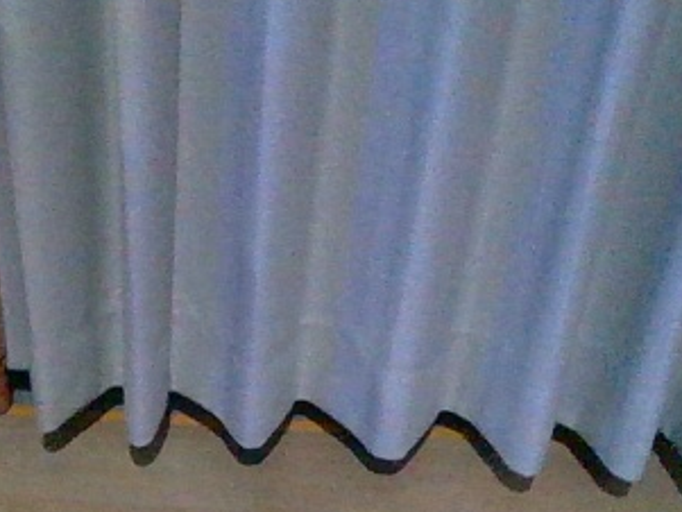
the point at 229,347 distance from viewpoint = 919mm.
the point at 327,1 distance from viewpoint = 777mm.
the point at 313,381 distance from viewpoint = 984mm.
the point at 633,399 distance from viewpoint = 922mm.
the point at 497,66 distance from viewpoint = 815mm.
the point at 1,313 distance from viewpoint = 908mm.
